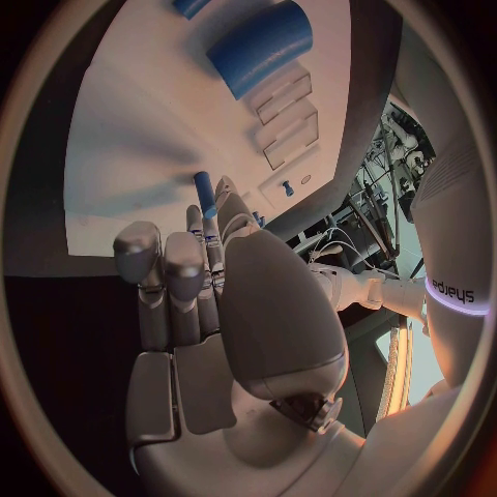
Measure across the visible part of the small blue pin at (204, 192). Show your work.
Actual span ≈ 4.5 cm
Edges: (200, 172), (211, 217)
Span in pixels = √((211 − 200)² + (217 − 172)²) = 46 px
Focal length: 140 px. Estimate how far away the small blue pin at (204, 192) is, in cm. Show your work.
Distance from the camera = focal length × actual span / span in pixels = 140 × 4.5 / 46 = 13.7 cm
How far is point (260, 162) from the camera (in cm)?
17.1
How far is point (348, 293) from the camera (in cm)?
35.2
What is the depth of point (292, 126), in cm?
11.7
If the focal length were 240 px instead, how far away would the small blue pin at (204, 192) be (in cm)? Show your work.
Distance from the camera = focal length × actual span / span in pixels = 240 × 4.5 / 46 = 23.5 cm
